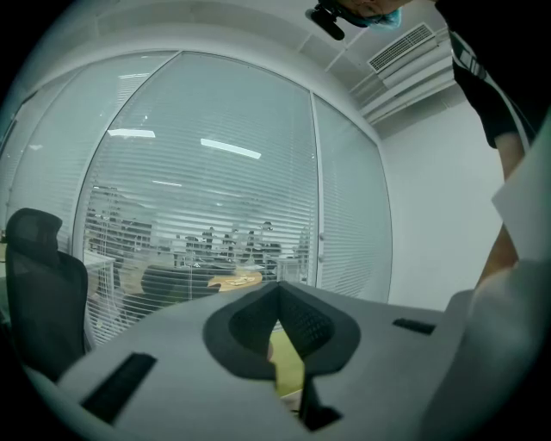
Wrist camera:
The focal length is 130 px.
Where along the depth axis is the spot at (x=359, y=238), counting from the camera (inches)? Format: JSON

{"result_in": 29.6}

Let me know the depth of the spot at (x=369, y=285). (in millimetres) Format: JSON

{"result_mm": 773}

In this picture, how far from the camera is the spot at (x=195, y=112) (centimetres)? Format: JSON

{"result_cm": 41.5}

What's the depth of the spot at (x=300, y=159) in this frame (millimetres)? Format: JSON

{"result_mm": 622}

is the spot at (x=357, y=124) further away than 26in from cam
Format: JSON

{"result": true}

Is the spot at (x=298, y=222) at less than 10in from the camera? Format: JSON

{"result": false}

